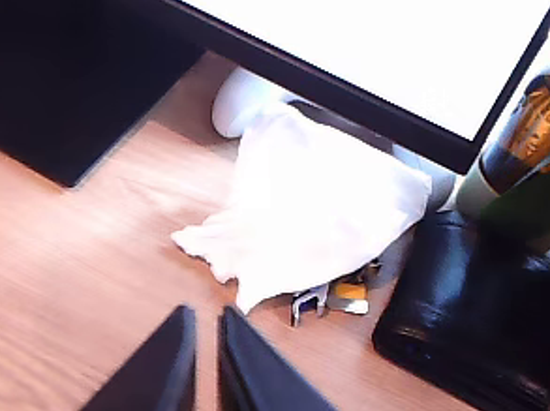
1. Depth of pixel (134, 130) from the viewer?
Approximately 53.3 centimeters.
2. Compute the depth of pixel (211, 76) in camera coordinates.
Maybe 59.1 centimeters.
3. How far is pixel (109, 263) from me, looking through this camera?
The depth is 45.6 centimeters.
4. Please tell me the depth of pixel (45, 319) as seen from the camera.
That's 42.0 centimeters.
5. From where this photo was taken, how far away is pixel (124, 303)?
Roughly 44.1 centimeters from the viewpoint.
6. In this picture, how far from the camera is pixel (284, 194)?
I'd say 47.0 centimeters.
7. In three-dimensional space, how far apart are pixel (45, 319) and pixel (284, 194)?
14.3 centimeters
